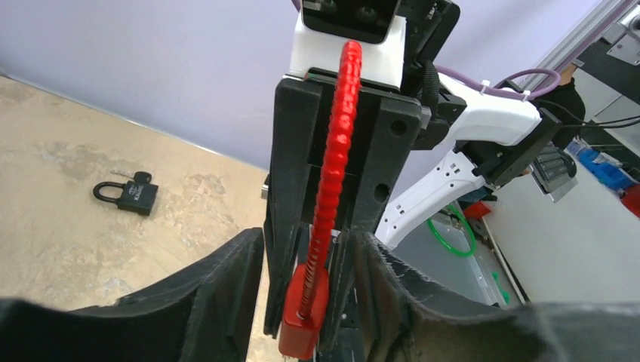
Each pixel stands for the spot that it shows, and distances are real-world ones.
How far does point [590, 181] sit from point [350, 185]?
2.89 m
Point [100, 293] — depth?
0.42 m
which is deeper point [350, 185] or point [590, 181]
point [590, 181]
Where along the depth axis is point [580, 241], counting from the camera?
2.23 m
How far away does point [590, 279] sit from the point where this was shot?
2.10 m
